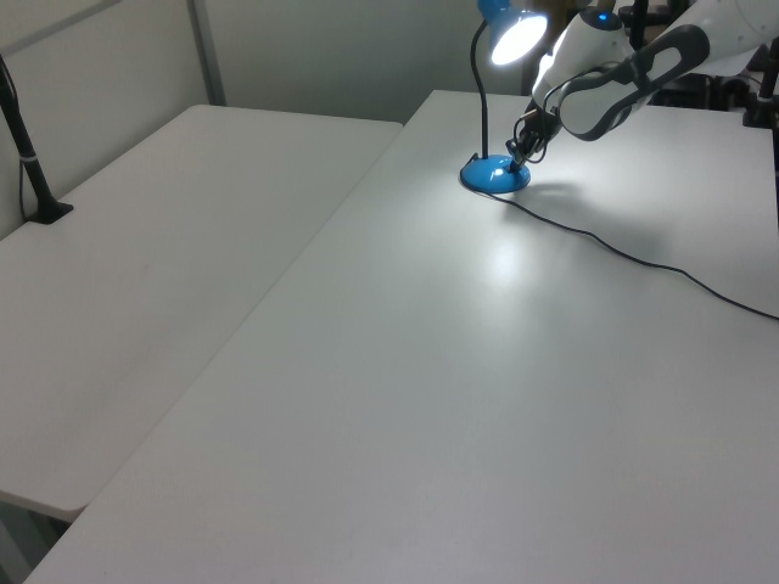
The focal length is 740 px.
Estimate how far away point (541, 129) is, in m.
1.348
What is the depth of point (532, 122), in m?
1.348
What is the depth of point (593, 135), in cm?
117.6
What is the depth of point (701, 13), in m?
1.014
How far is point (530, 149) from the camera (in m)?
1.408
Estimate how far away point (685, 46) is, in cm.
102.5
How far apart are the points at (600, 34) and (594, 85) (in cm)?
10.4
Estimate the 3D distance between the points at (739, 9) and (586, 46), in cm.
25.6
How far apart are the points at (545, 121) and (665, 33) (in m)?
0.310
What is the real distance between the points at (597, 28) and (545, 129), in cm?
21.6
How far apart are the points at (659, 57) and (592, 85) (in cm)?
11.1
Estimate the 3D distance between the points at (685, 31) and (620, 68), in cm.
10.5
